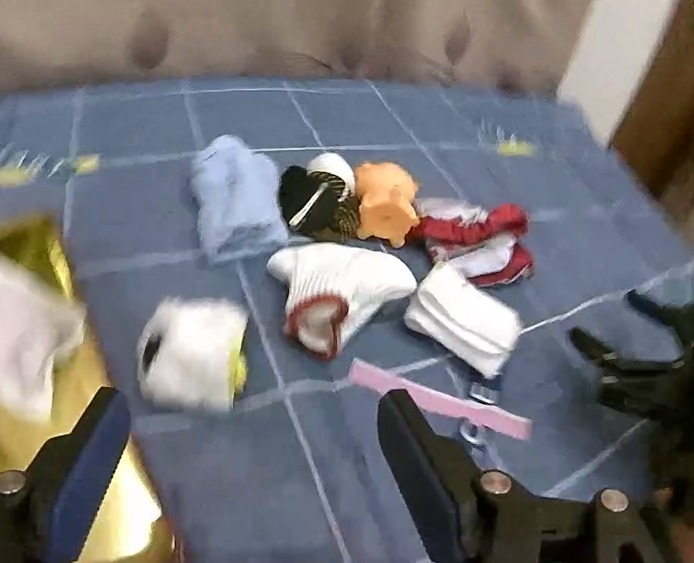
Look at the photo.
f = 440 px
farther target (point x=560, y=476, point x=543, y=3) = point x=543, y=3
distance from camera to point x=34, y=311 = 21.3 cm
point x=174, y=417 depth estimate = 22.3 cm
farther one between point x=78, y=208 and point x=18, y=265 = point x=78, y=208
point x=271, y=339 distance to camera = 27.5 cm
